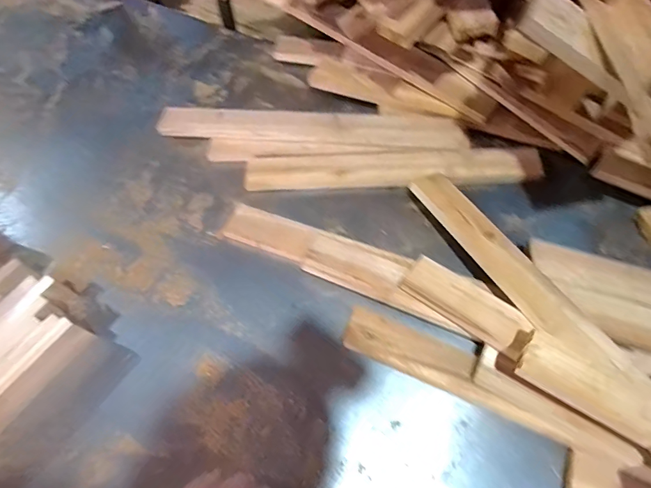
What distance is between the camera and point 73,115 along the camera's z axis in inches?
33.51

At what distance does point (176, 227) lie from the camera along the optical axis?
678mm

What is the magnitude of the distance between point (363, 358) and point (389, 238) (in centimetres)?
20.7

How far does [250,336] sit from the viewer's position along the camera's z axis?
581mm

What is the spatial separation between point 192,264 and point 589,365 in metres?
0.554

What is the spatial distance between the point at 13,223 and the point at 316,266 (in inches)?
22.27

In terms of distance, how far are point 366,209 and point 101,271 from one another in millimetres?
445

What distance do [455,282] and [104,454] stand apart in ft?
1.707

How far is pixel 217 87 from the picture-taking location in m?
0.831

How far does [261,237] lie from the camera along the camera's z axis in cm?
64.4

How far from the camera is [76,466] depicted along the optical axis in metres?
0.512

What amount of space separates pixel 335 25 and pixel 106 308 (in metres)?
0.642

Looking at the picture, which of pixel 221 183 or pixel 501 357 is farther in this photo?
pixel 221 183

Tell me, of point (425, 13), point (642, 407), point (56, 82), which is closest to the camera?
point (642, 407)

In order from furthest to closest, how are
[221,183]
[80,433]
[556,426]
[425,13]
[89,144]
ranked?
[89,144]
[221,183]
[425,13]
[80,433]
[556,426]

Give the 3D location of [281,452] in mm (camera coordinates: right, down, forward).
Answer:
(-56, 267, 508)

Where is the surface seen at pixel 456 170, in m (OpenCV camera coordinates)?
(0.228, -0.128, 0.687)

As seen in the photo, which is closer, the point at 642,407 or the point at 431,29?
the point at 642,407

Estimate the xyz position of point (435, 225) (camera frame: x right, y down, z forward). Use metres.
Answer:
(0.179, -0.031, 0.643)

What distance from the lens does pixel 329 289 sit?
604 millimetres

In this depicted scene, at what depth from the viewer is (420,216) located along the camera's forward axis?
26.46 inches

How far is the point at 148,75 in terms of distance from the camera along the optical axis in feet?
2.840
